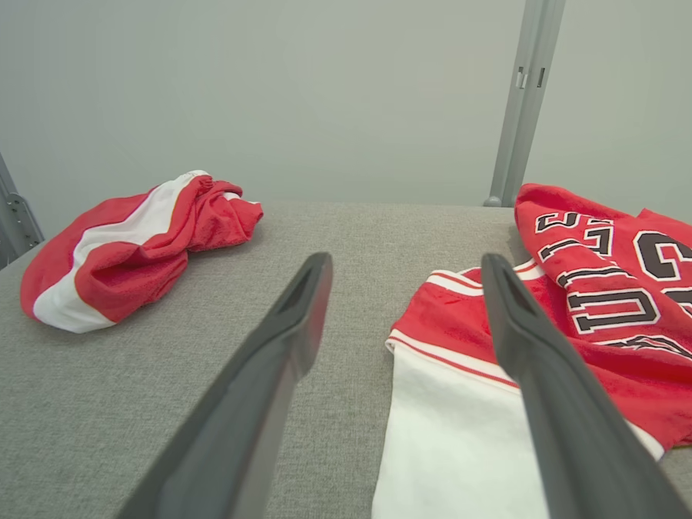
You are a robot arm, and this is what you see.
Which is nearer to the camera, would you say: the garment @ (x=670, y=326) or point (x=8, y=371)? The garment @ (x=670, y=326)
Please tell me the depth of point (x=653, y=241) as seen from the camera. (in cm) About 24.3 centimetres
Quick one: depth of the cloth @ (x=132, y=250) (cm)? About 26.5 centimetres
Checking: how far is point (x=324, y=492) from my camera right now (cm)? About 18.2 centimetres
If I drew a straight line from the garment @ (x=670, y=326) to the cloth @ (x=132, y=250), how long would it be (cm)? About 34.7 centimetres
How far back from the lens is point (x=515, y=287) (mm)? About 89 millimetres
